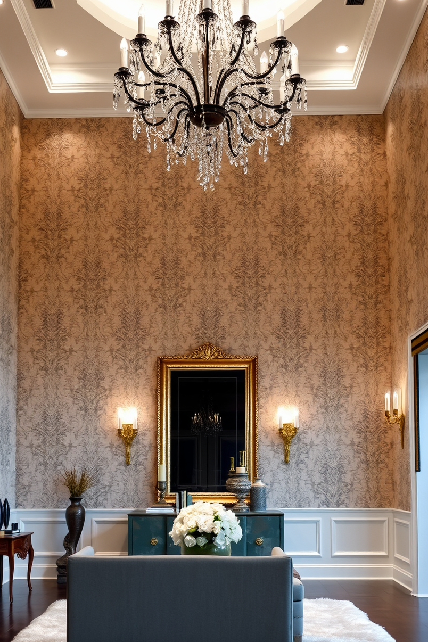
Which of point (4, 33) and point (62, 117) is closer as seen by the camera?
point (4, 33)

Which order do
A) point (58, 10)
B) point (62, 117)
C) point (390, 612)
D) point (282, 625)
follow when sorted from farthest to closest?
point (62, 117) > point (58, 10) > point (390, 612) > point (282, 625)

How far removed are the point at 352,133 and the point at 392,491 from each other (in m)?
4.22

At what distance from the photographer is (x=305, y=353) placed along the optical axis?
832 cm

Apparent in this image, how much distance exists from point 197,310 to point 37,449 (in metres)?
2.42

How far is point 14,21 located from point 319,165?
147 inches

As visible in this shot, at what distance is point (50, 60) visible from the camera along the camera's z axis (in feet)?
27.1

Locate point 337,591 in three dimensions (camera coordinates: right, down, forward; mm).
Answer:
(1209, 2645, 7078)

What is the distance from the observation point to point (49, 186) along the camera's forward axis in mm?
8663

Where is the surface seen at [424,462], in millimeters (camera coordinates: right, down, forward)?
(2052, 1379, 7103)

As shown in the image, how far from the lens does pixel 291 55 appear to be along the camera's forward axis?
4.77m

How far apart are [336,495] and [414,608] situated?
6.41ft

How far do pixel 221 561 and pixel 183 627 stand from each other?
400mm

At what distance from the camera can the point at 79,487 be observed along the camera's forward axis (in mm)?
7793

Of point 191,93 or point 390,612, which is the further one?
point 191,93

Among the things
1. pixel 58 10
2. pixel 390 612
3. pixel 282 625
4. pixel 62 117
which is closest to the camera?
pixel 282 625

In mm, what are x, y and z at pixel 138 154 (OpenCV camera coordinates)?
(-901, -1994, 8700)

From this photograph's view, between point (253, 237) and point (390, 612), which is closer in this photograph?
point (390, 612)

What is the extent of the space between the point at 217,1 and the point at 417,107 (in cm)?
238

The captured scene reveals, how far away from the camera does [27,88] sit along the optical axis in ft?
27.3

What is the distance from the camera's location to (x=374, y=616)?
5870mm

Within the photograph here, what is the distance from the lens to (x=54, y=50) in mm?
8051

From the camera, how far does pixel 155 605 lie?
3874 millimetres
